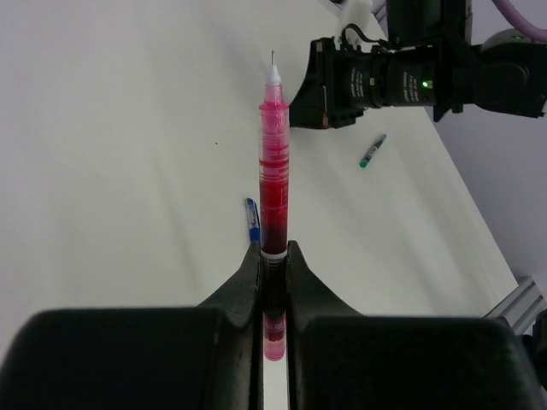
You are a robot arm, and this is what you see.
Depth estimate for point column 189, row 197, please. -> approx. 0.345 metres
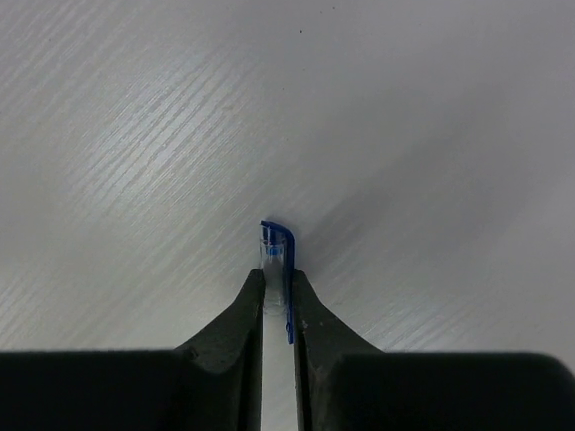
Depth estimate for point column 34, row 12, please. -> approx. 0.131 metres
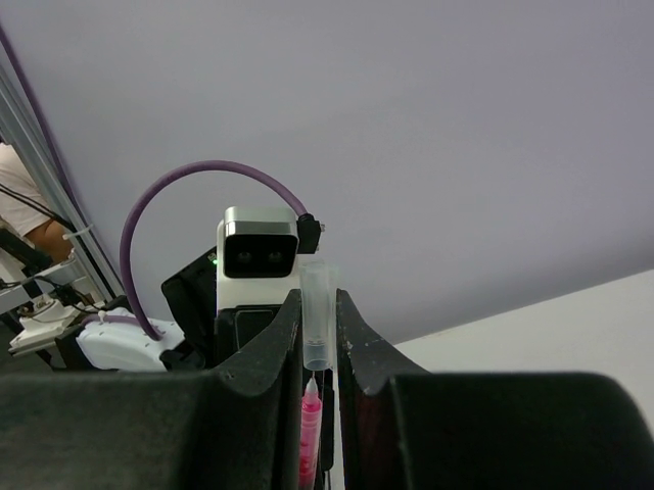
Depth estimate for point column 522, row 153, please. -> approx. 0.641 metres
